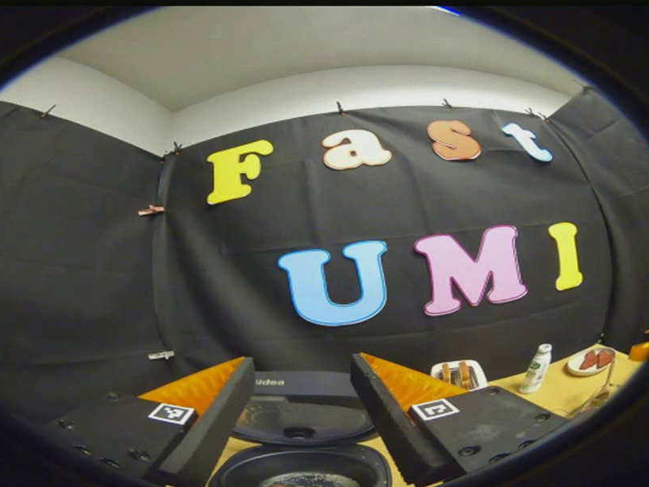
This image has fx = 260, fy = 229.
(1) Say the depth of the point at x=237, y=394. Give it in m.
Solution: 0.098
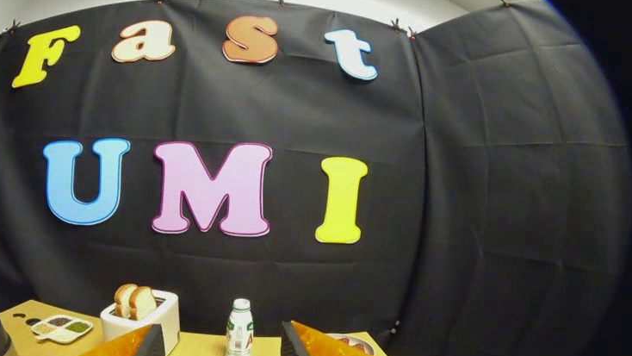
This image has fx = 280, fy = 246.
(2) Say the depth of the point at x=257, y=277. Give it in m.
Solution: 0.799
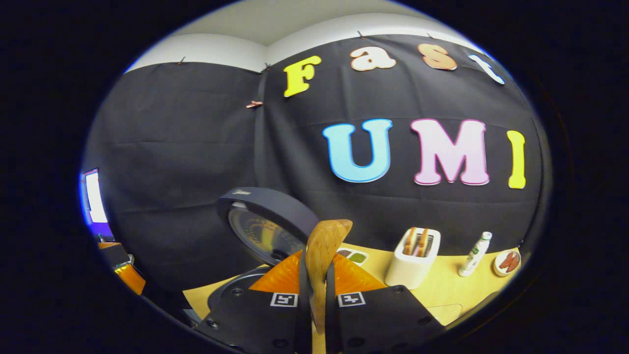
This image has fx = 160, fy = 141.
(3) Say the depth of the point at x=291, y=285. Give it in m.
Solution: 0.075
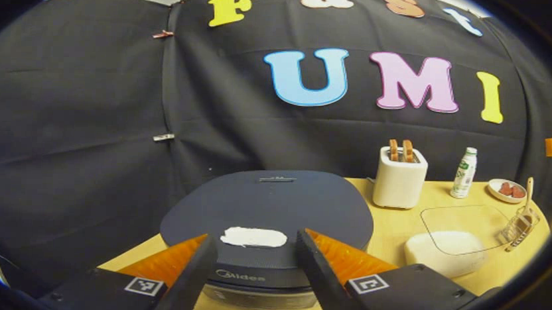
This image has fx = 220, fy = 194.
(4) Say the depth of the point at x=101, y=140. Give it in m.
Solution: 0.647
